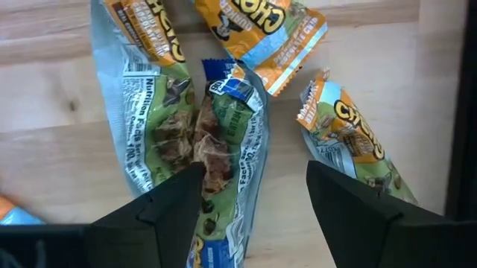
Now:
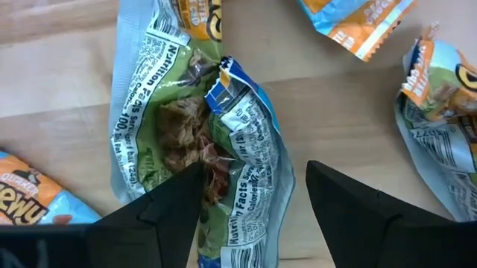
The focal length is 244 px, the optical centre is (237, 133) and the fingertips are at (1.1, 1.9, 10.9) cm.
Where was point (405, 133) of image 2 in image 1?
[313, 149]
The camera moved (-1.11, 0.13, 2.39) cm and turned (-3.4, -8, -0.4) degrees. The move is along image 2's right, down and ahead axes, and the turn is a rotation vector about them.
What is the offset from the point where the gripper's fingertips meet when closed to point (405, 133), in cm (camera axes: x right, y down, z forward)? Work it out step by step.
Same point in image 1: (313, 149)
Lens distortion: small
Without the rotation = (313, 149) rotated by (3.4, 8, 0.4) degrees = (352, 136)
Parallax in x = 352 - 405 = -53 px
Pixels from centre = 352 - 237 = 115 px
Depth = (focal length · move right - pixels from centre · move ahead) / parallax = (244 · (-1.11) - 115 · 2.39) / (-53) = (-270.84 - 274.85) / (-53) = -545.69 / (-53) = 10.3 cm
Right of the camera = (x - centre x) · depth / focal length = (405 - 237) · 10.3 / 244 = 7.1 cm
Down from the camera = (y - centre y) · depth / focal length = (133 - 133) · 10.3 / 244 = 0.0 cm
From the fingertips = (right, down, depth) - fingertips = (7.1, 0.0, 10.3) - (1.1, 1.9, 10.9) = (6.0, -1.9, -0.6) cm
Between the fingers? no
